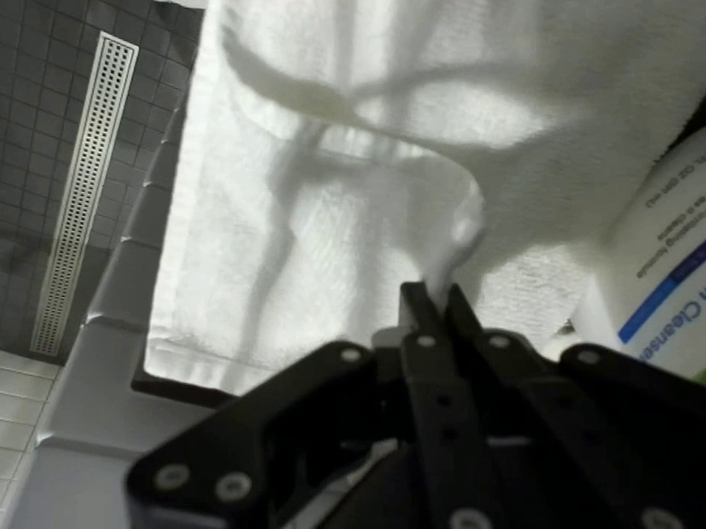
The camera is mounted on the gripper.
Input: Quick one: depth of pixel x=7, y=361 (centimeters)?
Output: Around 149.1 cm.
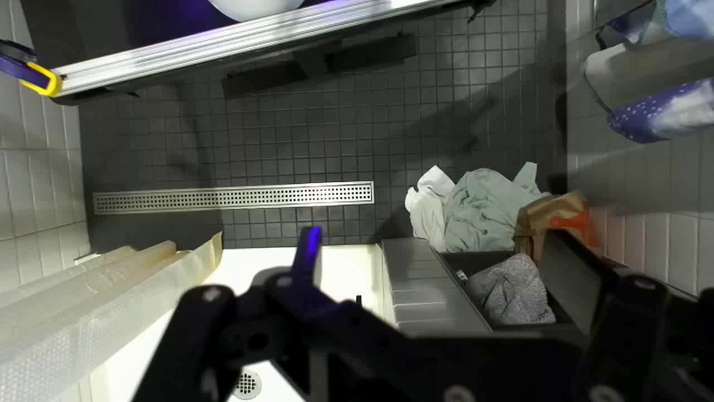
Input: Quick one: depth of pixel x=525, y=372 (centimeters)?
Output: Around 8.5 cm.
